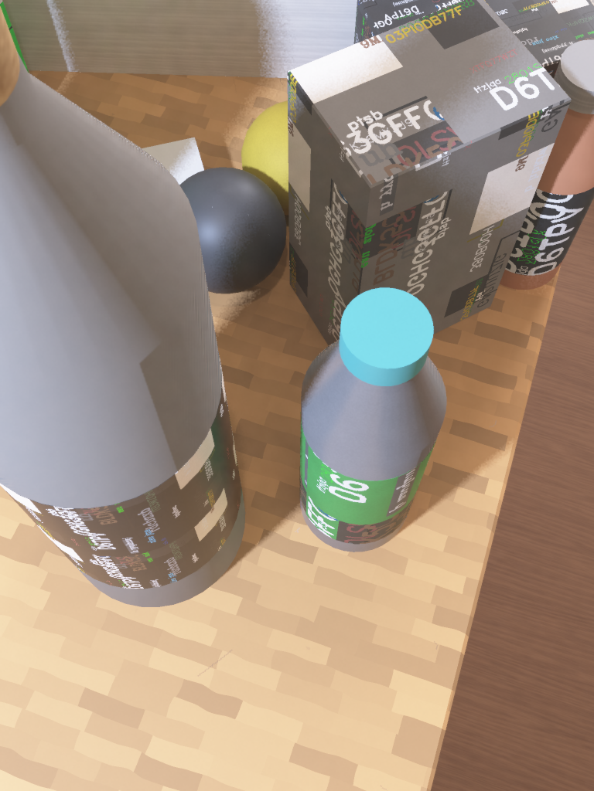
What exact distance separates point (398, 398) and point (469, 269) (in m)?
0.156

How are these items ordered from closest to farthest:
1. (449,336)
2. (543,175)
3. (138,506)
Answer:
(138,506)
(543,175)
(449,336)

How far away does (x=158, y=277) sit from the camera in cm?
21.4

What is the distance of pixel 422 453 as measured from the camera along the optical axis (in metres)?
0.329

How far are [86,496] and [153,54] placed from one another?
371 millimetres

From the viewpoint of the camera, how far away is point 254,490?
1.465 ft

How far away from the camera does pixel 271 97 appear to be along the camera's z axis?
55.6cm

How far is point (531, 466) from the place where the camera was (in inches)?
53.31

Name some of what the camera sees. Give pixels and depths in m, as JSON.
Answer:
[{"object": "bottle", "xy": [369, 421], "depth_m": 0.307}]

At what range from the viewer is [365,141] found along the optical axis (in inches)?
13.26

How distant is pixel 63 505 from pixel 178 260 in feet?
0.329

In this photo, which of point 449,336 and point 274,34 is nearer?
point 449,336

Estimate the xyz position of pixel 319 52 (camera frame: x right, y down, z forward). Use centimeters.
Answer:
(1.4, -21.1, 54.3)

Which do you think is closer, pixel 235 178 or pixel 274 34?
pixel 235 178

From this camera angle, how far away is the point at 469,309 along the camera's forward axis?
47.9 centimetres

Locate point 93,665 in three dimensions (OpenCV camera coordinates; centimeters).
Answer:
(-9.4, 12.6, 41.0)

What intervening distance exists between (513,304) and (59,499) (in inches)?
12.00

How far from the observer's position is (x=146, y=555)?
33.9 cm
